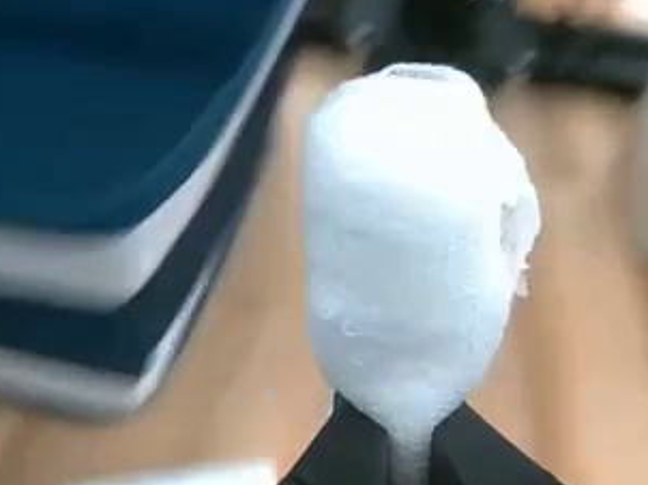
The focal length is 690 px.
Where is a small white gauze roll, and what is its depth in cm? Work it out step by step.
Location: (419, 194)
Opposite edges: (310, 324), (507, 318)
Size in the image = sqrt((507 - 310)^2 + (324 - 318)^2) = 197 px
Actual size: about 2.6 cm
Depth = focal length * actual size / size in the image = 690 * 2.6 / 197 = 9.1 cm
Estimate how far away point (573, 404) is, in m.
0.308
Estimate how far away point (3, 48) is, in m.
0.423
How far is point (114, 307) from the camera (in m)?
0.201
